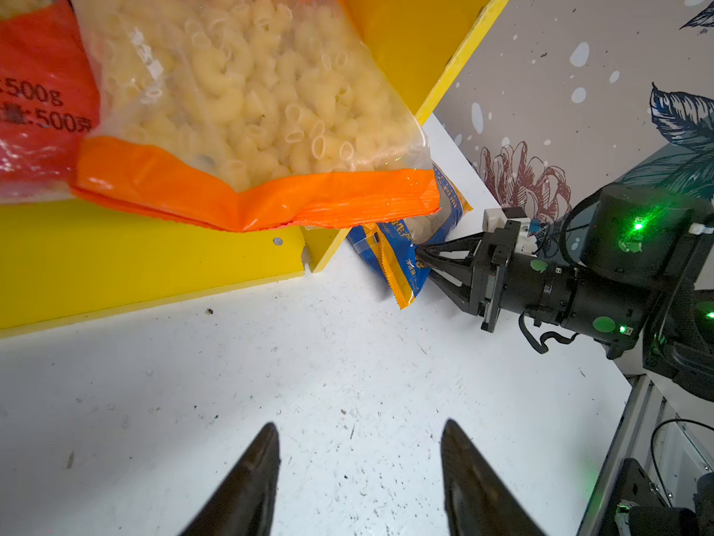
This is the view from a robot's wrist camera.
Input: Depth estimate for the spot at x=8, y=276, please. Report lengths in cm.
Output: The depth is 20.1 cm.
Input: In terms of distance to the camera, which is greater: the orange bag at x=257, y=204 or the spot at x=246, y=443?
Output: The spot at x=246, y=443 is the farther one.
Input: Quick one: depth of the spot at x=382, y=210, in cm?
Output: About 16.4 cm.
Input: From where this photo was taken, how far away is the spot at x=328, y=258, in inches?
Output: The spot at x=328, y=258 sits about 12.0 in away.
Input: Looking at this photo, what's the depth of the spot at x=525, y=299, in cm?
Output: I'd estimate 28.1 cm.
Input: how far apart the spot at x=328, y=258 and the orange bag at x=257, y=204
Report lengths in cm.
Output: Looks like 19.4 cm.
